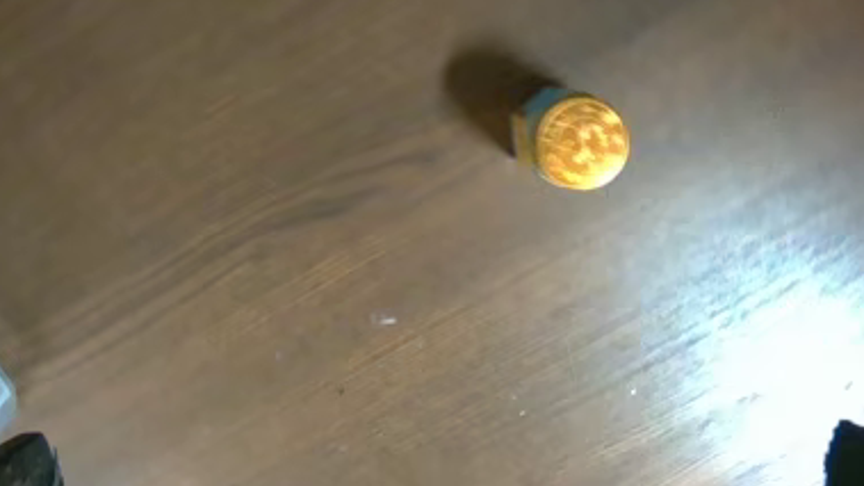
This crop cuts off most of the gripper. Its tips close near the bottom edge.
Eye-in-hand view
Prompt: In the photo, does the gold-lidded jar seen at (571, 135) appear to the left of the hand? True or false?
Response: False.

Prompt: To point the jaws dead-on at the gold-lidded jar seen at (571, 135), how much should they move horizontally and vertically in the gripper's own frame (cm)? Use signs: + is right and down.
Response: [6.2, 2.9]

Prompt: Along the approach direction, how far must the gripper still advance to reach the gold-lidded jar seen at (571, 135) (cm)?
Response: 21.5

